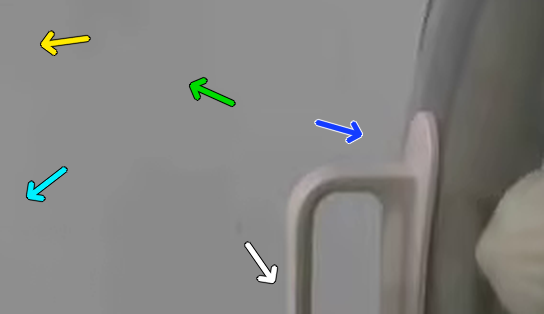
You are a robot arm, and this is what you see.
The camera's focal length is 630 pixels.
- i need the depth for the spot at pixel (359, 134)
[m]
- 0.554 metres.
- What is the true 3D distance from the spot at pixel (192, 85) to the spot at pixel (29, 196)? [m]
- 0.178 metres.
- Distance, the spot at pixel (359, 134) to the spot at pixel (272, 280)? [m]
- 0.151 metres.
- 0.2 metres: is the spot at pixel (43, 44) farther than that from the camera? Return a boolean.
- True
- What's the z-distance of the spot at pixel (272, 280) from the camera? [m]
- 0.569 metres.
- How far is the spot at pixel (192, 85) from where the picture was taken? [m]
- 0.546 metres.
